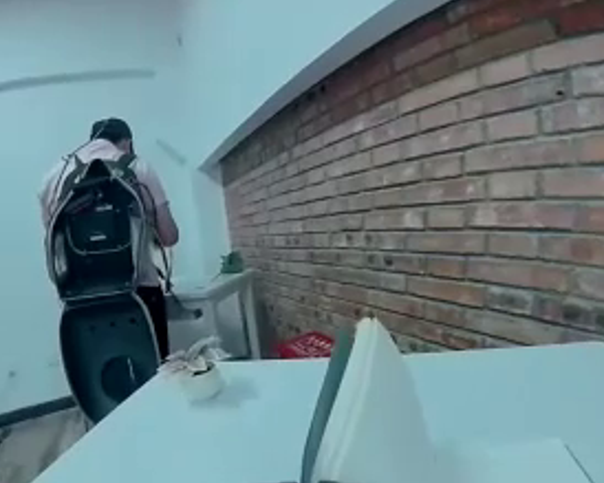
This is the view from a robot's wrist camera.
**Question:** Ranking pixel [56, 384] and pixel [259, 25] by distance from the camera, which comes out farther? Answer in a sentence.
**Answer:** That would be pixel [56, 384].

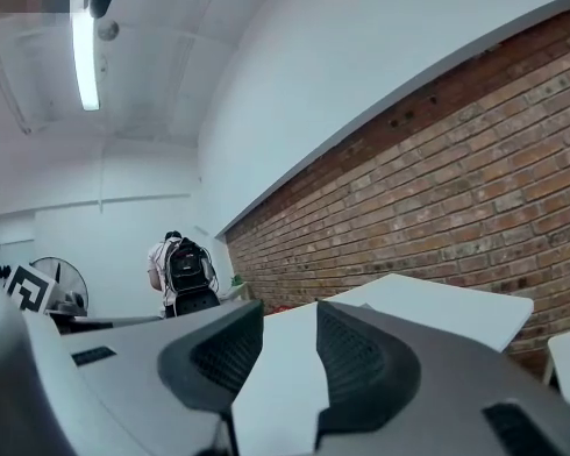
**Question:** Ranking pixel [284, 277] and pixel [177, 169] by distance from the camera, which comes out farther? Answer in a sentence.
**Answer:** That would be pixel [177, 169].

